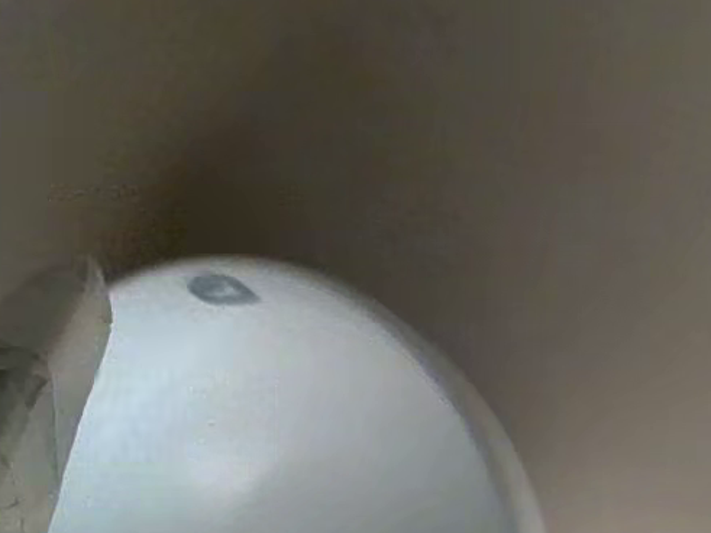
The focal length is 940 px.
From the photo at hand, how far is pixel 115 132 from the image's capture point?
276 millimetres

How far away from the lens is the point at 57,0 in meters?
0.28

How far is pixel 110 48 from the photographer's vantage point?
274 mm

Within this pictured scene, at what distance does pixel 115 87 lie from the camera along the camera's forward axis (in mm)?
275

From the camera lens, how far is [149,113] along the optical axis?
273 mm

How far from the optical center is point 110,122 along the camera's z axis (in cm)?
27.6
